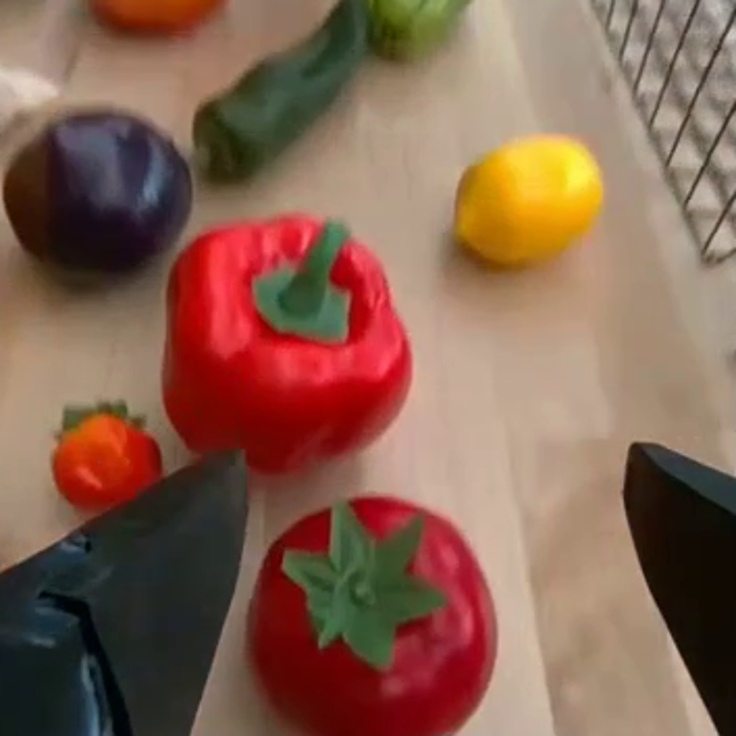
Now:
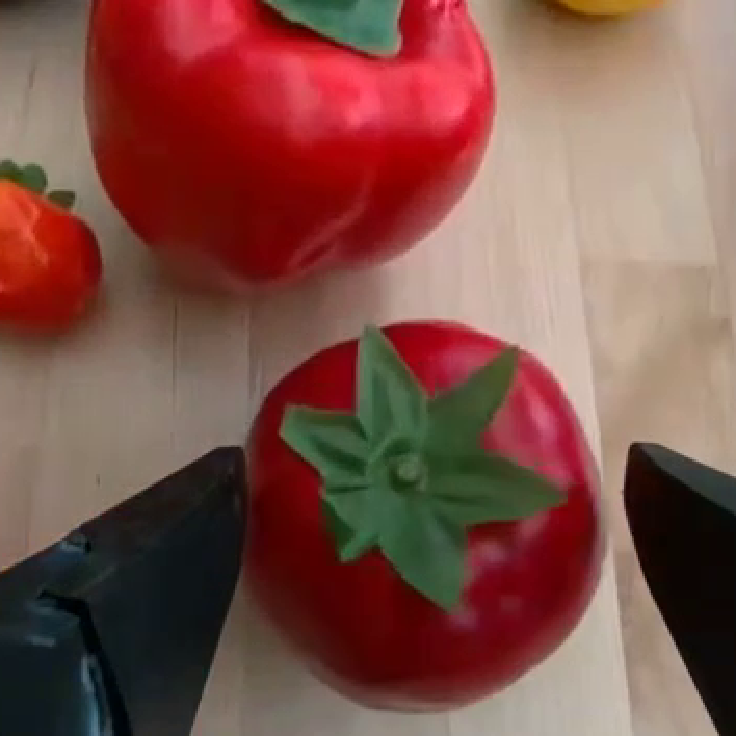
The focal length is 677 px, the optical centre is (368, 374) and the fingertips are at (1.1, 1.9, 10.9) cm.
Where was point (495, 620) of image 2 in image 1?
[418, 692]
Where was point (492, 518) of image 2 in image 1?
[413, 618]
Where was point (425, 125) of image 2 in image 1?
[364, 377]
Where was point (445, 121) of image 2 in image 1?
[378, 374]
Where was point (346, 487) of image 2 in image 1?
[322, 601]
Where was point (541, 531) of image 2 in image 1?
[449, 632]
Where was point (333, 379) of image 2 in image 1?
[315, 533]
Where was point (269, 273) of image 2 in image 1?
[274, 469]
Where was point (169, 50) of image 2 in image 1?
[213, 352]
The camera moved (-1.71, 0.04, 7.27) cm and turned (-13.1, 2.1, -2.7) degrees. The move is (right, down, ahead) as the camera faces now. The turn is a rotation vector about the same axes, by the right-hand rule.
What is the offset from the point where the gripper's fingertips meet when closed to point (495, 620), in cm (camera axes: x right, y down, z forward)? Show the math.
Same point in image 1: (418, 692)
Lens distortion: small
With the camera's turn undone = (418, 692) rotated by (13.1, -2.1, 2.7) degrees = (380, 520)
Disparity in x = 380 − 495 = -115 px
Pixels from centre = 380 − 368 = 12 px
Depth = (focal length × move right − pixels from centre × move ahead) ÷ disparity = (677 × (-1.71) − 12 × 7.27) ÷ (-115) = (-1157.67 − 87.24) ÷ (-115) = -1244.91 ÷ (-115) = 10.8 cm
Right of the camera = (x − centre x) × depth ÷ focal length = (495 − 368) × 10.8 ÷ 677 = 2.0 cm
Down from the camera = (y − centre y) × depth ÷ focal length = (620 − 374) × 10.8 ÷ 677 = 3.9 cm
From the fingertips = (right, down, depth) − fingertips = (2.0, 3.9, 10.8) − (1.1, 1.9, 10.9) = (0.9, 2.0, -0.1) cm
If I closed now, would that point be between the fingertips? no
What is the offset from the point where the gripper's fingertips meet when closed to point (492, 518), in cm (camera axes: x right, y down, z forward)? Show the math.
Same point in image 1: (413, 618)
Lens distortion: small
With the camera's turn undone = (413, 618) rotated by (13.1, -2.1, 2.7) degrees = (379, 455)
Disparity in x = 379 − 492 = -113 px
Pixels from centre = 379 − 368 = 11 px
Depth = (focal length × move right − pixels from centre × move ahead) ÷ disparity = (677 × (-1.71) − 11 × 7.27) ÷ (-113) = (-1157.67 − 79.97) ÷ (-113) = -1237.64 ÷ (-113) = 11.0 cm
Right of the camera = (x − centre x) × depth ÷ focal length = (492 − 368) × 11.0 ÷ 677 = 2.0 cm
Down from the camera = (y − centre y) × depth ÷ focal length = (518 − 374) × 11.0 ÷ 677 = 2.3 cm
From the fingertips = (right, down, depth) − fingertips = (2.0, 2.3, 11.0) − (1.1, 1.9, 10.9) = (0.9, 0.4, 0.1) cm
If I closed now, would that point be between the fingertips? yes
